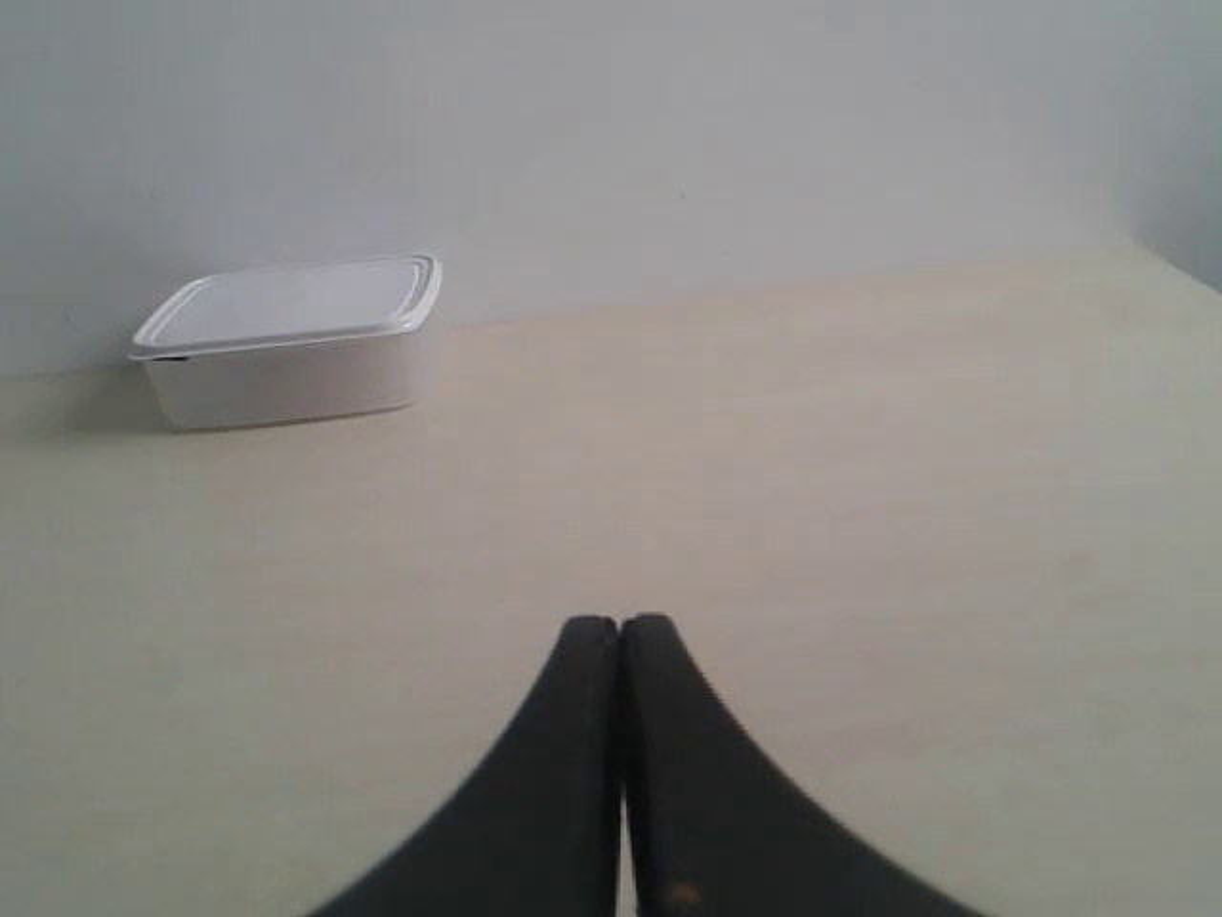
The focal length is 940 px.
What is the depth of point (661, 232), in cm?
70.8
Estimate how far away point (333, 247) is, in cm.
70.9
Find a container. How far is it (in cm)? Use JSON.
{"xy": [287, 346], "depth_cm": 59.7}
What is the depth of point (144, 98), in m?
0.64
